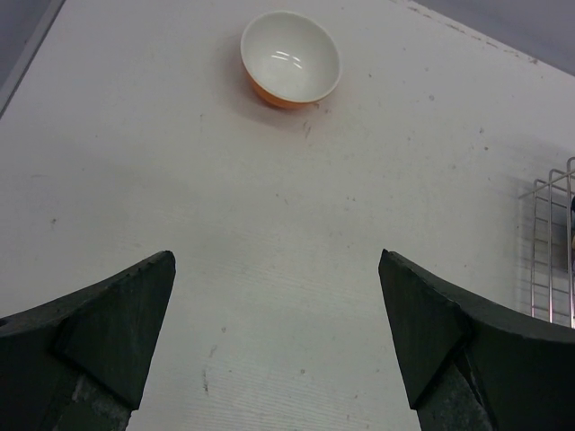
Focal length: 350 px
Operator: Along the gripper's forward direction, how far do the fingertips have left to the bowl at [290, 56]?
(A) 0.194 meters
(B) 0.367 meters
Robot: B
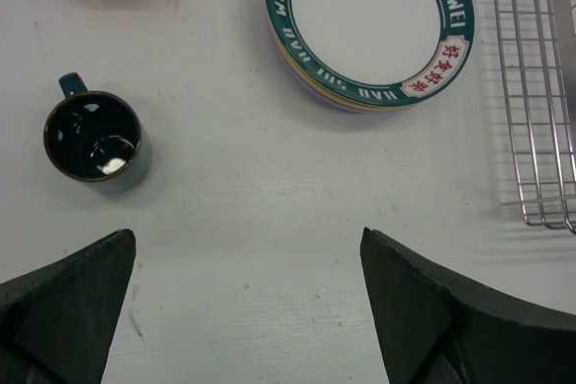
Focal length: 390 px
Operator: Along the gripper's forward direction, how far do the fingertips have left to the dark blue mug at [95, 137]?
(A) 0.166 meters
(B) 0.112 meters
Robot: A
